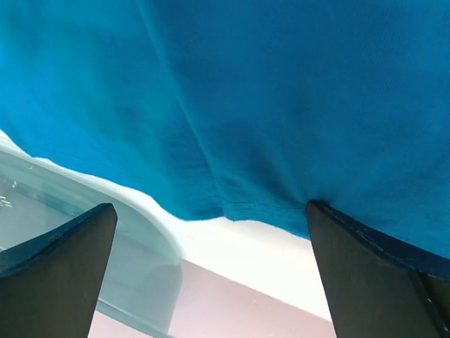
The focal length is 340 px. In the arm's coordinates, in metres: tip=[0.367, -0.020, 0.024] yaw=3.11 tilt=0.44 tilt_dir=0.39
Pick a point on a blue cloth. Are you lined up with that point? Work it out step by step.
Blue cloth: pixel (240, 87)
Going straight down, the gripper lands at: (222, 184)
Gap right in the image: about 0.004 m
Gap up in the image: about 0.061 m
Image right, in the arm's axes = (cos(yaw), sin(yaw)) = (cos(3.11), sin(3.11)) = (-1.000, 0.032)
Image up, in the arm's axes = (-sin(yaw), cos(yaw)) = (-0.032, -1.000)
Move = gap right * image right + gap up * image up = 0.004 * (-1.000, 0.032) + 0.061 * (-0.032, -1.000) = (-0.006, -0.061) m
New position = tip + move = (0.367, -0.020) + (-0.006, -0.061) = (0.361, -0.081) m
Distance to move = sqrt((-0.006)^2 + (-0.061)^2) = 0.061 m
Lined up (within 0.02 m)? 0.061 >= 0.02, so no
